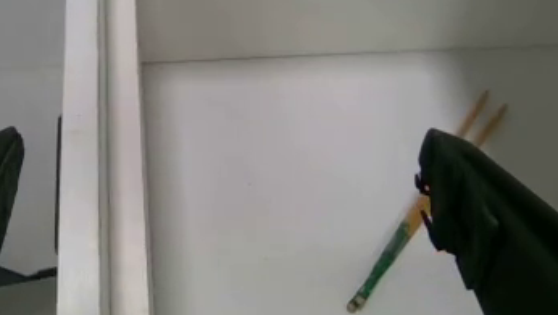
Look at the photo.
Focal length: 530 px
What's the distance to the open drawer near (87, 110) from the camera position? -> 23.3 centimeters
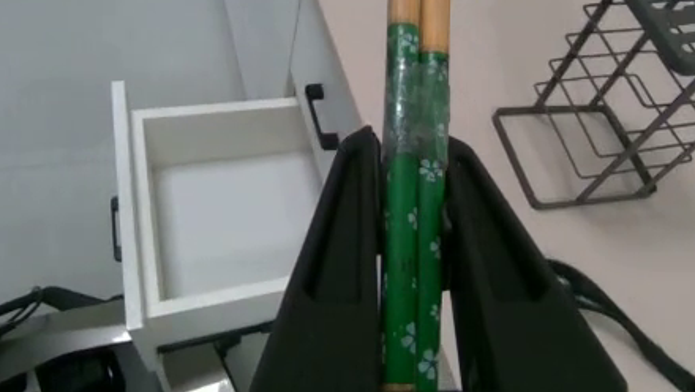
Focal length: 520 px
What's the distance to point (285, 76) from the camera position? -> 87.4 centimeters
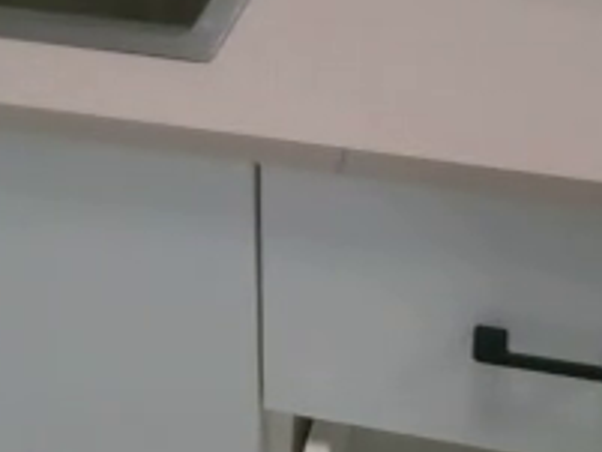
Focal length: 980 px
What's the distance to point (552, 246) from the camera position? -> 54.8 centimeters
